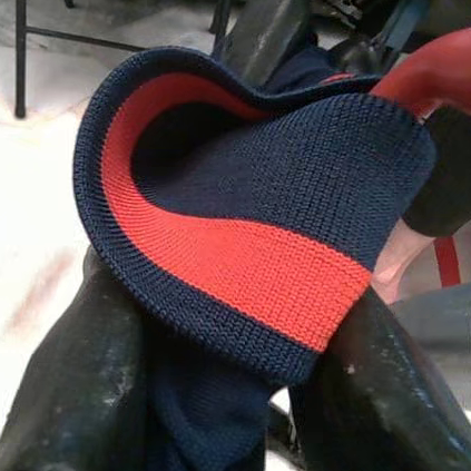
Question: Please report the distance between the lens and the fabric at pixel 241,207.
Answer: 6.9cm

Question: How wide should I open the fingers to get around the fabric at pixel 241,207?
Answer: 4.9cm

